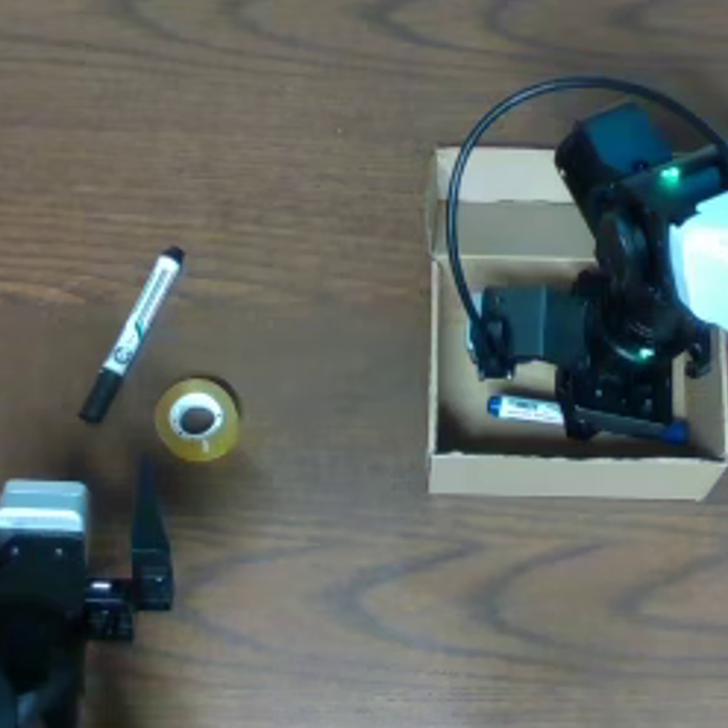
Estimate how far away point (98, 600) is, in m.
0.694
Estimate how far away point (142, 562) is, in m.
0.718
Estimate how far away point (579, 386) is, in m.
0.808
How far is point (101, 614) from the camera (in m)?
0.710
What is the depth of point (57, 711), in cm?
67.4
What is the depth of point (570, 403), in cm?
80.2
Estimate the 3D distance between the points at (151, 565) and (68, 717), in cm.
8.9
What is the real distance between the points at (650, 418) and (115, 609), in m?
0.329
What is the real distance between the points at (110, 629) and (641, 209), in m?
0.362
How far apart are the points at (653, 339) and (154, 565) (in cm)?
30.6
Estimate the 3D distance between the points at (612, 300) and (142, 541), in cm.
30.0
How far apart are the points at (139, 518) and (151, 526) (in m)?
0.009
